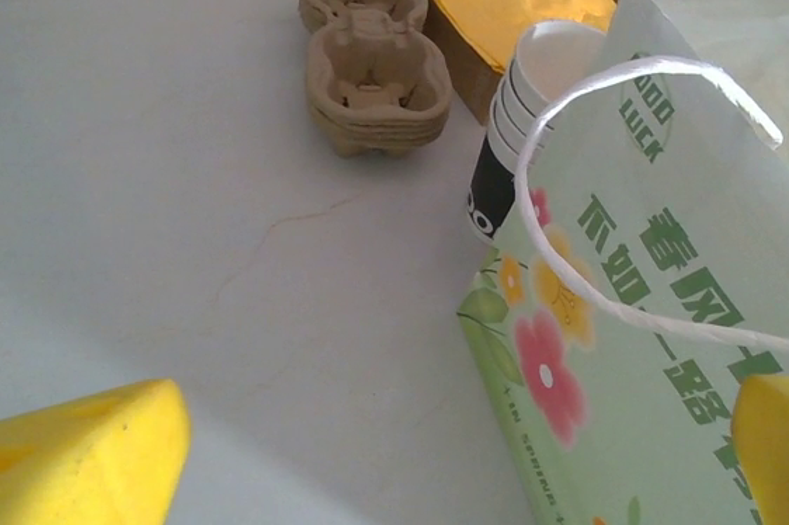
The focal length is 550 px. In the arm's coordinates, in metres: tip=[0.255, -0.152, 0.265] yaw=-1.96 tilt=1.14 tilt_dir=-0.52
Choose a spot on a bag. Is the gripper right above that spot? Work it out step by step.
Bag: pixel (671, 209)
Where the gripper would land: below the picture
Offset right in the picture ~ 0.078 m
Offset up in the picture ~ 0.076 m
Picture right, in the arm's axes = (cos(yaw), sin(yaw)) = (cos(-1.96), sin(-1.96)) = (-0.379, -0.925)
Picture up, in the arm's axes = (-sin(yaw), cos(yaw)) = (0.925, -0.379)
Move = offset right * picture right + offset up * picture up = 0.078 * (-0.379, -0.925) + 0.076 * (0.925, -0.379) = (0.041, -0.101) m
Target = tip + move = (0.255, -0.152) + (0.041, -0.101) = (0.296, -0.253) m
Distance to move = sqrt(0.041**2 + (-0.101)**2) = 0.109 m
Lined up (within 0.02 m)? 0.109 >= 0.02, so no
